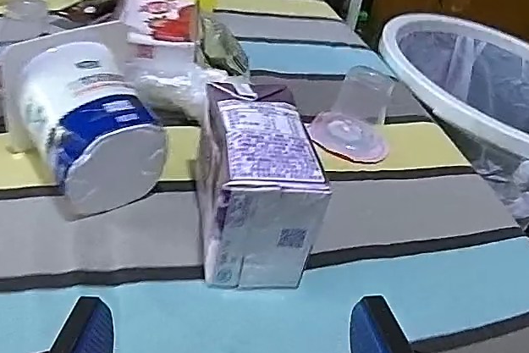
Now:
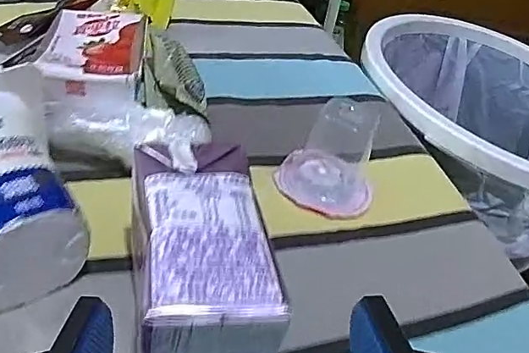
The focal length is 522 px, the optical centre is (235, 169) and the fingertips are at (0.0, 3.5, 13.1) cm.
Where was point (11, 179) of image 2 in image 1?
[111, 100]
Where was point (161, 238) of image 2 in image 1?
[235, 136]
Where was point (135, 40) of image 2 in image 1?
[192, 18]
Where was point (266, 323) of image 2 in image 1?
[314, 195]
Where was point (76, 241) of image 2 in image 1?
[157, 155]
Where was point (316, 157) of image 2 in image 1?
[340, 118]
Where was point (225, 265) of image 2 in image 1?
[282, 156]
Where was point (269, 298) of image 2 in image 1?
[315, 179]
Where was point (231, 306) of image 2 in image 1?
[288, 181]
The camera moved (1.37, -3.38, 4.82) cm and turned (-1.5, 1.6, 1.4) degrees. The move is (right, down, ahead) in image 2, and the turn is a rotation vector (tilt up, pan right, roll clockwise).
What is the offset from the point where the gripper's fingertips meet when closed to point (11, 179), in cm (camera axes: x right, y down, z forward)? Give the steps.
Same point in image 1: (111, 100)
Lens distortion: large, but it has little effect on this depth
Without the rotation = (111, 100) rotated by (1.5, -1.6, -1.4) degrees = (93, 89)
Disparity in y = 89 − 179 = -90 px
Pixels from centre = 89 − 169 = -80 px
Depth = (focal length × move down − pixels from centre × move ahead) / disparity = (522 × (-3.38) − (-80) × 4.82) / (-90) = (-1764.36 − (-385.6)) / (-90) = -1378.76 / (-90) = 15.3 cm
Right of the camera ≈ -7.0 cm
Down from the camera ≈ 0.3 cm
Offset = (right, down, depth) − fingertips = (-7.0, 0.3, 15.3) − (0.0, 3.5, 13.1) = (-7.0, -3.2, 2.2) cm
Would closing now pinch that exact spot? no
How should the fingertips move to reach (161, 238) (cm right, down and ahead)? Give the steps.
Same point in image 1: (235, 136)
Lens distortion: small
Without the rotation = (235, 136) rotated by (1.5, -1.6, -1.4) degrees = (219, 122)
Disparity in y = 122 − 238 = -116 px
Pixels from centre = 122 − 169 = -47 px
Depth = (focal length × move down − pixels from centre × move ahead) / disparity = (522 × (-3.38) − (-47) × 4.82) / (-116) = (-1764.36 − (-226.54)) / (-116) = -1537.82 / (-116) = 13.3 cm
Right of the camera = (x − centre x) × depth / focal length = (161 − 235) × 13.3 / 522 = -1.9 cm
Down from the camera = (y − centre y) × depth / focal length = (238 − 169) × 13.3 / 522 = 1.8 cm
Offset = (right, down, depth) − fingertips = (-1.9, 1.8, 13.3) − (0.0, 3.5, 13.1) = (-1.9, -1.7, 0.2) cm
Would closing now pinch that exact spot? maybe
